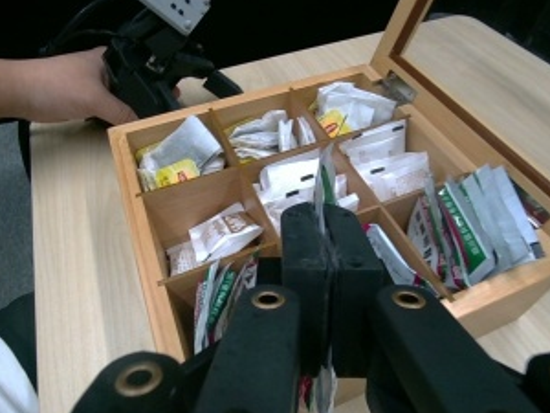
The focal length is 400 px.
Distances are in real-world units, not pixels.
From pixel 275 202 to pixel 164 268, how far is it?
8.4 centimetres

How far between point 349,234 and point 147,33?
302mm

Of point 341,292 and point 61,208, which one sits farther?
point 61,208

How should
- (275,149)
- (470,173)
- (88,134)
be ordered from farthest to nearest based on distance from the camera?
(88,134) > (275,149) > (470,173)

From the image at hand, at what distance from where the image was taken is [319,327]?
79mm

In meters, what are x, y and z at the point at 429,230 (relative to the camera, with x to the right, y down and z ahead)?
(0.093, 0.014, 0.238)

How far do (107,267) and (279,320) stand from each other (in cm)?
28.1

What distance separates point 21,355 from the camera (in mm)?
318

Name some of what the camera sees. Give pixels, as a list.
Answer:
- packet [323, 200]

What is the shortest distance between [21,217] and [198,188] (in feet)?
3.550

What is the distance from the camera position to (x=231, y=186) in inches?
11.24

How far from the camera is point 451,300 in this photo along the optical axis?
8.17 inches

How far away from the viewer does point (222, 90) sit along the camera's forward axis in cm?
42.3

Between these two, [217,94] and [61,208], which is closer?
[61,208]

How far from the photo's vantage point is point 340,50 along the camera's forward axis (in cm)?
51.4

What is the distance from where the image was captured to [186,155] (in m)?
0.297

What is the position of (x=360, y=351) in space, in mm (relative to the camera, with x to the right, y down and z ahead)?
(17, 29, 81)

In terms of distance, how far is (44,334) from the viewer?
27.7 cm
